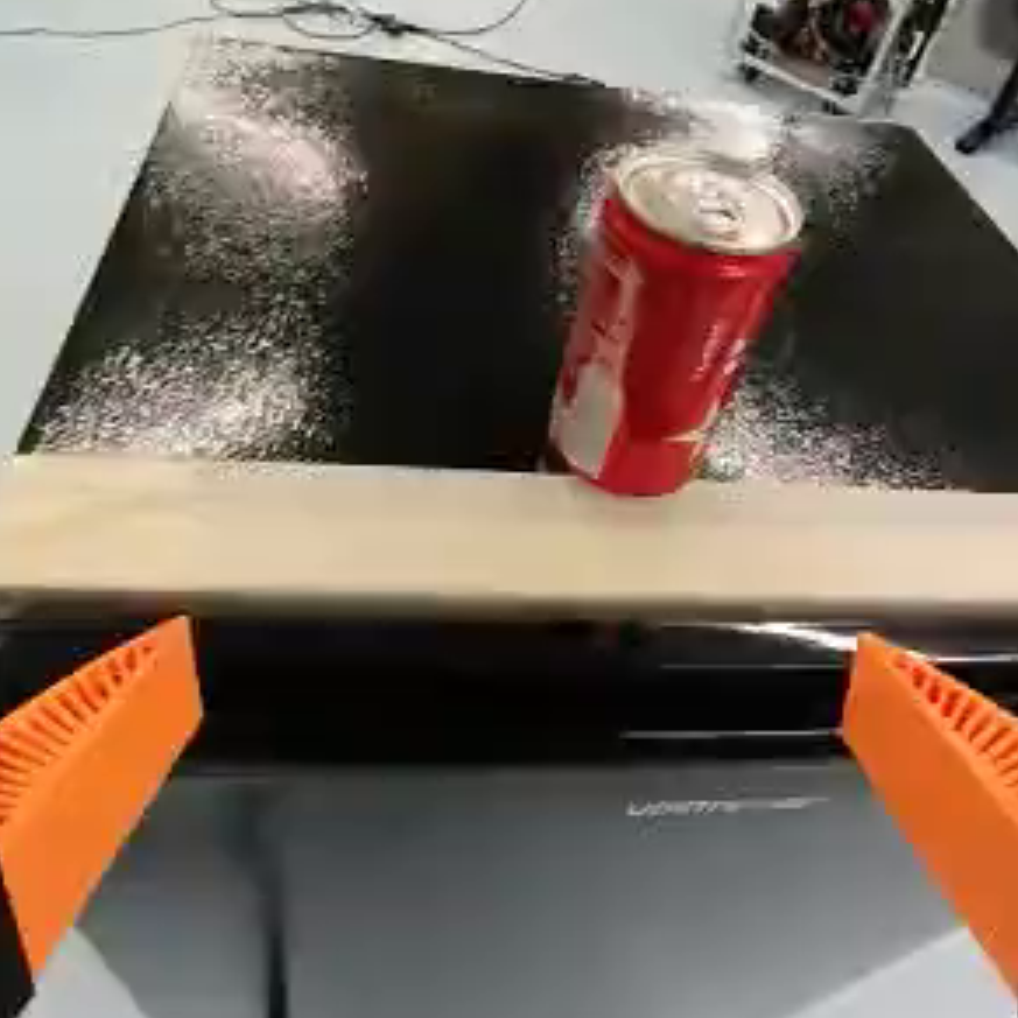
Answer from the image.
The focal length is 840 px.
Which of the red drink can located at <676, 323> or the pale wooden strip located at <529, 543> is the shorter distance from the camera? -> The nearer one is the red drink can.
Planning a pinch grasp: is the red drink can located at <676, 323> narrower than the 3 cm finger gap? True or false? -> false
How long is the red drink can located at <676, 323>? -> 11.0 cm or so.
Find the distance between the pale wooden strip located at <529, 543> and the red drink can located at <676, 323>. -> They're about 8.6 cm apart.
